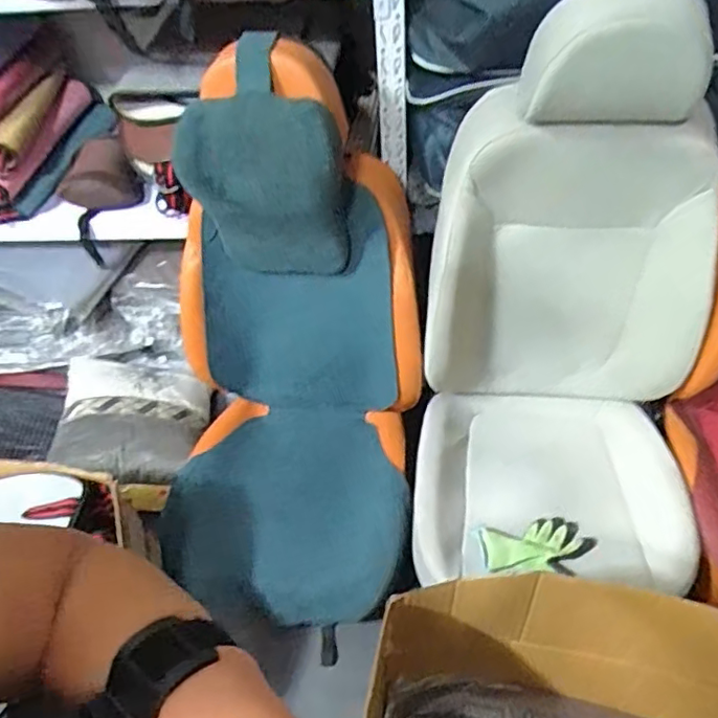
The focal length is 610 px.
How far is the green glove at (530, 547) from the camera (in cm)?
105.9
